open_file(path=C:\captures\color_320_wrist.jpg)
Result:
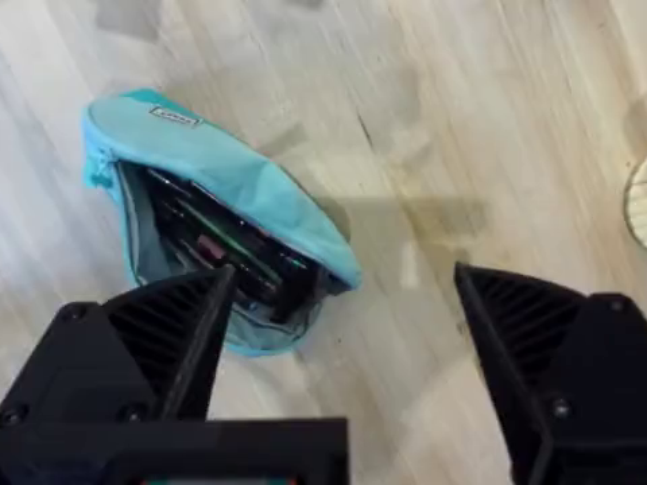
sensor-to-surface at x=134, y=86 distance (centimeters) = 39.2
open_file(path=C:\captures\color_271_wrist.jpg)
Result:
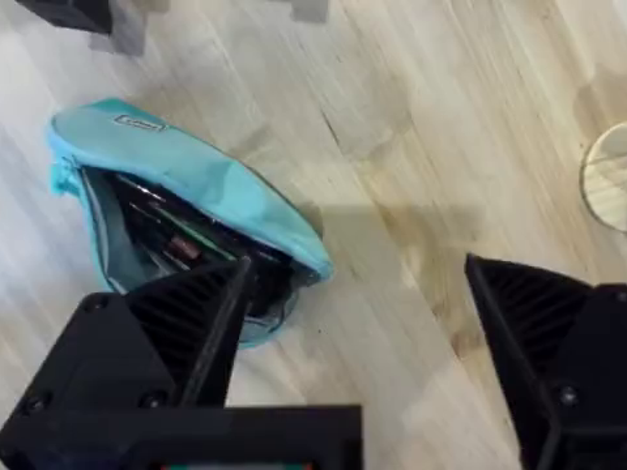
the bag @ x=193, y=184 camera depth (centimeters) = 33.2
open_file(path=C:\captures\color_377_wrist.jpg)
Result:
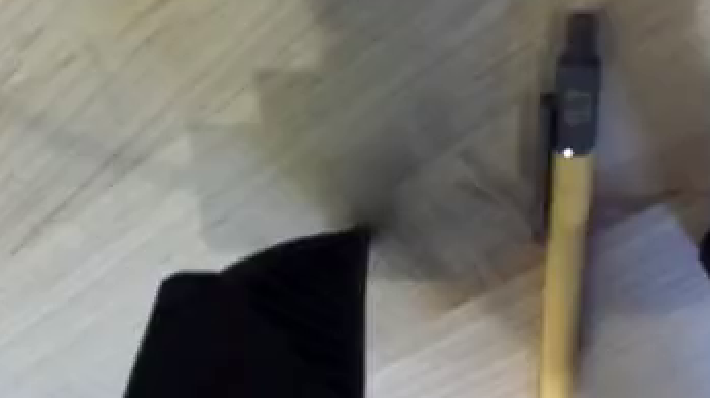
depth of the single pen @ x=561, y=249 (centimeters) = 19.8
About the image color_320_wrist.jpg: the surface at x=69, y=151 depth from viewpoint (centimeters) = 39.6
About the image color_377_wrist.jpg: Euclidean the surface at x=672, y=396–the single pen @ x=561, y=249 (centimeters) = 8.6
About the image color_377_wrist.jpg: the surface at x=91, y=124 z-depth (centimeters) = 18.9
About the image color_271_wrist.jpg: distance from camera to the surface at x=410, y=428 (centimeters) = 43.4
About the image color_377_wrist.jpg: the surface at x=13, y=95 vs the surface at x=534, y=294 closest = surface at x=13, y=95
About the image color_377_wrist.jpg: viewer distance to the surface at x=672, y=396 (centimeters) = 24.5
